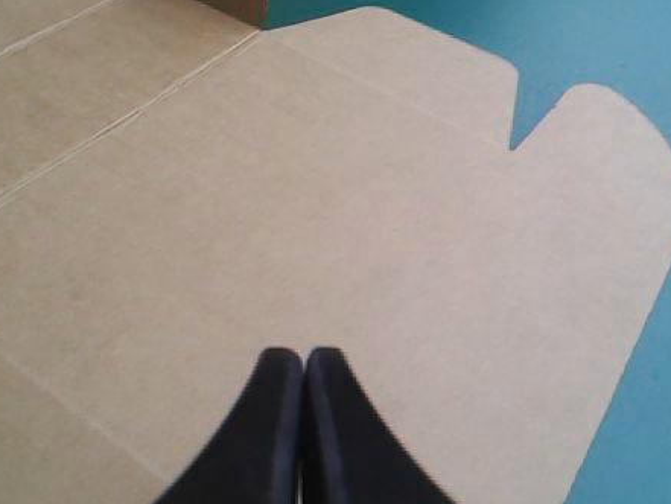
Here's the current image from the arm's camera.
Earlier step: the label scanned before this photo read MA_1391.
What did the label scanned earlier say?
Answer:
The label scanned earlier read MA_1391.
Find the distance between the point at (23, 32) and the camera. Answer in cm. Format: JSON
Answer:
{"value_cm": 42.8}
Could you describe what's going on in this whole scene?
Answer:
A plain brown cardboard box with a wide flap laid open fills most of the view, showing crease lines and a notch cut into its rounded edge. It rests on a blue-green surface. Two dark gripper fingers reach in from the bottom of the picture.
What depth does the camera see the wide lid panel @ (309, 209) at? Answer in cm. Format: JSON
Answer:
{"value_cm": 37.6}
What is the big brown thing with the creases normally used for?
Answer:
Packing, storing or shipping items
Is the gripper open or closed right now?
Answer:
The gripper looks closed, with its two dark fingertips right next to each other.
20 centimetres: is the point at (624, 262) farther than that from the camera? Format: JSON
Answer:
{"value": true}
